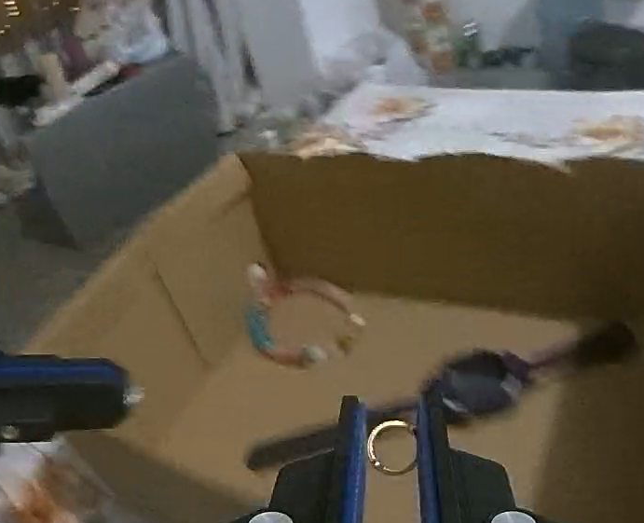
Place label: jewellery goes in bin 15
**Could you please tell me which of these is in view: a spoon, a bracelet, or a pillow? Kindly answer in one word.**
Bracelet

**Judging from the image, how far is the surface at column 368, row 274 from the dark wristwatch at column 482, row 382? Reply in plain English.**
12.6 cm or so.

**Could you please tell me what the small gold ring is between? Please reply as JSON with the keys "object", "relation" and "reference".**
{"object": "small gold ring", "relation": "between", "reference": "gripper jaws"}

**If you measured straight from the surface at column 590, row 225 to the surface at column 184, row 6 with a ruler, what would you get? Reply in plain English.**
Approximately 180.7 cm.

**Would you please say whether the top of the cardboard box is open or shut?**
The top of the cardboard box is open.

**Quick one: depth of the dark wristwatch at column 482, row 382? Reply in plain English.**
29.8 cm, roughly.

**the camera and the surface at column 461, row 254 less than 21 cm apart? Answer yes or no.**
No.

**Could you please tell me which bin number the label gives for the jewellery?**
Bin 15

